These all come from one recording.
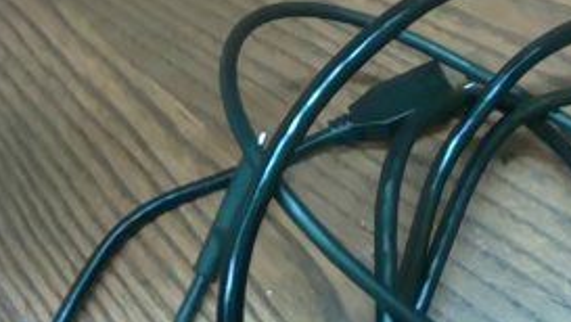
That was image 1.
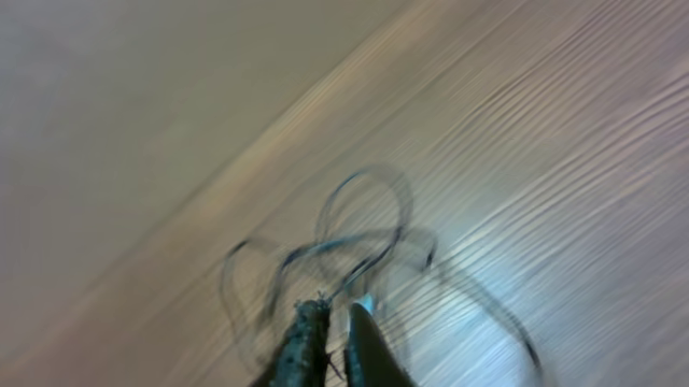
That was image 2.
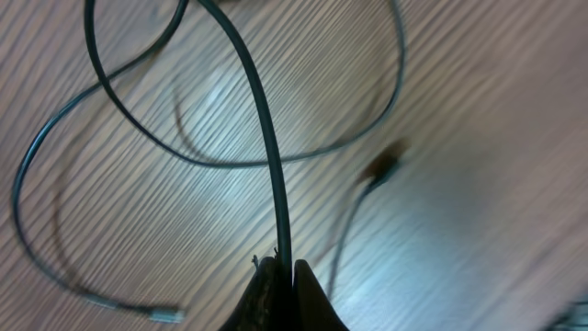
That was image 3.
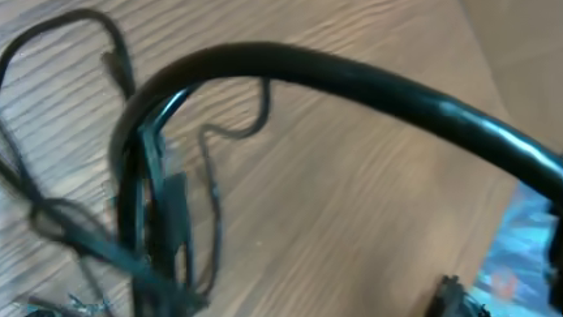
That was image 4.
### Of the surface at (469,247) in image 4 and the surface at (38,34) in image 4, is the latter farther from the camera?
Nope.

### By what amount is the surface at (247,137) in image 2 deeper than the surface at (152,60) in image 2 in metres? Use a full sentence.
With the surface at (152,60) in image 2 set to zero depth, the surface at (247,137) in image 2 sits at 0.151 m.

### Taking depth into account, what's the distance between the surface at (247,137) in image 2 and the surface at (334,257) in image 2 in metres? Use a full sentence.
The 3D distance between the surface at (247,137) in image 2 and the surface at (334,257) in image 2 comes to 0.291 m.

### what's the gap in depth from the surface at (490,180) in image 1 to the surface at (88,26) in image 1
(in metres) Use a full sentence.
Measured from the camera, the surface at (88,26) in image 1 sits behind the surface at (490,180) in image 1 by 0.053 m.

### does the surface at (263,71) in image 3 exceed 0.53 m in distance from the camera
Nope.

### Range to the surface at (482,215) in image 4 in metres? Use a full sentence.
The surface at (482,215) in image 4 is at a depth of 0.667 m.

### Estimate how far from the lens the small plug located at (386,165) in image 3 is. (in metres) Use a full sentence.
The distance from the camera to the small plug located at (386,165) in image 3 is 0.244 m.

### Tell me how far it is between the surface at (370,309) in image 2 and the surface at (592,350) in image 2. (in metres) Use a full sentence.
The real-world distance between the surface at (370,309) in image 2 and the surface at (592,350) in image 2 is approximately 0.215 m.

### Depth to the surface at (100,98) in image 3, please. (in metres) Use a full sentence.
The distance from the camera to the surface at (100,98) in image 3 is 0.239 m.

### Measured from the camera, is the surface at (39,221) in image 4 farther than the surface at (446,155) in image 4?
Nope.

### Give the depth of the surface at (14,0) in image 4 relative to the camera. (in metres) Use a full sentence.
The camera is separated from the surface at (14,0) in image 4 by 0.295 m.

